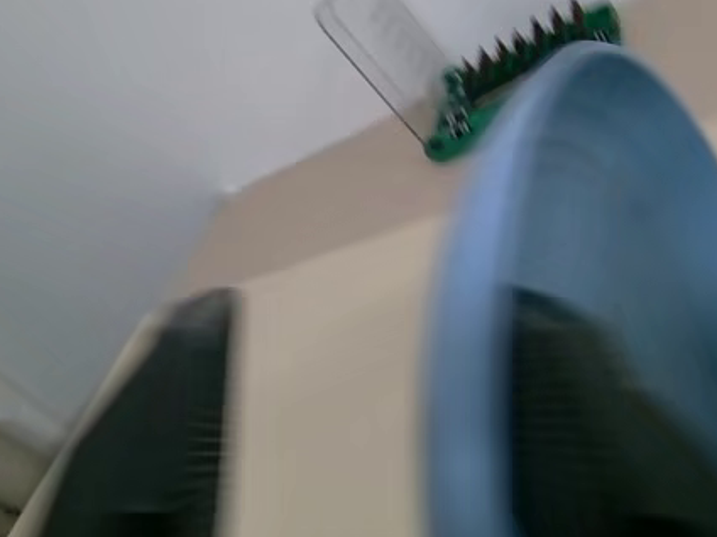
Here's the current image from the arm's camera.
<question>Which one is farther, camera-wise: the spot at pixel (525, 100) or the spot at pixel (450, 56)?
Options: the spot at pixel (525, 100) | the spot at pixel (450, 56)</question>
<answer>the spot at pixel (450, 56)</answer>
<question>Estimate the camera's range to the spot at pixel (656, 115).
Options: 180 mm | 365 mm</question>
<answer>180 mm</answer>
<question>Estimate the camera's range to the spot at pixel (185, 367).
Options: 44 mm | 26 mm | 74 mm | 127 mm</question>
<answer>74 mm</answer>
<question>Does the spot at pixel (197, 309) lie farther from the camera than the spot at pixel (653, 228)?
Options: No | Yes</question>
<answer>No</answer>
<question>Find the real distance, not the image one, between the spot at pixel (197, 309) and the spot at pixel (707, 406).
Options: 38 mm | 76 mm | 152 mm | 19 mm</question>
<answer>152 mm</answer>
